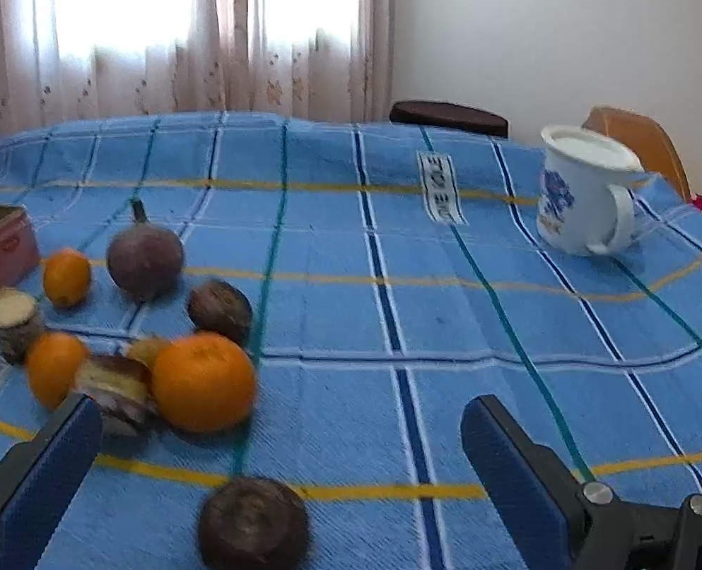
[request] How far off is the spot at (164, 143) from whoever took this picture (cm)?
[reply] 43.0 centimeters
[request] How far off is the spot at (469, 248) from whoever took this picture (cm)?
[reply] 34.9 centimeters
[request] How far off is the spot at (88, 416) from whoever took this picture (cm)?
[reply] 9.0 centimeters
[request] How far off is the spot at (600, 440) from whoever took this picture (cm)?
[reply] 18.4 centimeters
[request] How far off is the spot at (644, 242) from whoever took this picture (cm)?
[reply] 34.6 centimeters
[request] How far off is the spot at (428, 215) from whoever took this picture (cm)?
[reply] 40.2 centimeters
